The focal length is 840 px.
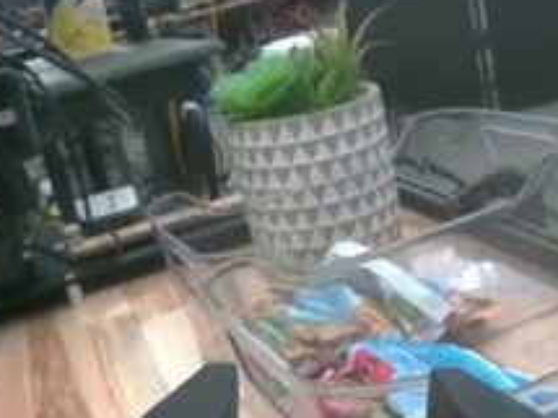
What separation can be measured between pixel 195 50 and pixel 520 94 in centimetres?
356.9

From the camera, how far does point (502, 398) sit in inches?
3.69

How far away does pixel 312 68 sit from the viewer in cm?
69.2

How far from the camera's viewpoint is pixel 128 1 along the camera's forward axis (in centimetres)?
164.3

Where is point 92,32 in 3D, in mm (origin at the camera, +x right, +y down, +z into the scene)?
(-337, -316, 1525)

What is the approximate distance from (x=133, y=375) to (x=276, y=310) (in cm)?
11.0

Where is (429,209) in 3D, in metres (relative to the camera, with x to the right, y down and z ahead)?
(0.133, 0.001, 0.753)

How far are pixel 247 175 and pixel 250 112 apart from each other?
0.05 m

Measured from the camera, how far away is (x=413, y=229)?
28.74 inches

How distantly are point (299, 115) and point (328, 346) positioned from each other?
0.22 metres

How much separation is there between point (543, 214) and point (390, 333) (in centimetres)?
18.7

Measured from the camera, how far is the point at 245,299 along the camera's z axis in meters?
0.65

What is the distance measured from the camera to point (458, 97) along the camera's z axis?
4628 mm

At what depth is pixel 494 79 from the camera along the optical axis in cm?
450.0

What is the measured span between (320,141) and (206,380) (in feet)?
1.86

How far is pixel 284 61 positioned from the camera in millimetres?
699

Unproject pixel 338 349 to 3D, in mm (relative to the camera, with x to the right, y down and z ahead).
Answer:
(35, 82, 491)

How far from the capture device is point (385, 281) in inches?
20.79
